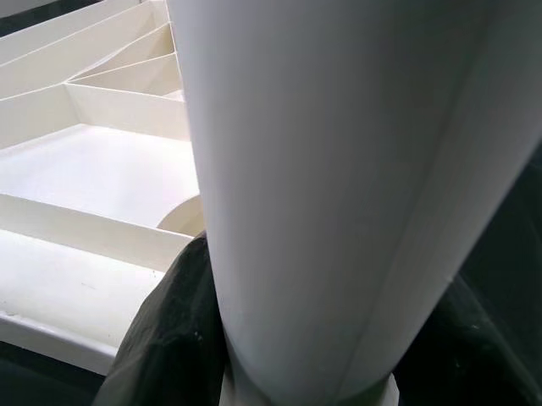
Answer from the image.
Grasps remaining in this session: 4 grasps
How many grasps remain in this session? 4 grasps
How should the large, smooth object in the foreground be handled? It should be held firmly but gently on both sides so that it neither slips nor is dented.
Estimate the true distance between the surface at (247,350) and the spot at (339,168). 0.036 m
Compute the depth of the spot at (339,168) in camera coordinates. 0.046 m
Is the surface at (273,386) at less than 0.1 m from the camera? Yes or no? yes
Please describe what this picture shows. The picture shows a close view of a large, smooth, pale object between dark gripper fingers, with a ribbed item to the left against a dark background.
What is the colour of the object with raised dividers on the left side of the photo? It is white.
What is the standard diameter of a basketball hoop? 18 inches, or about 46 centimetres
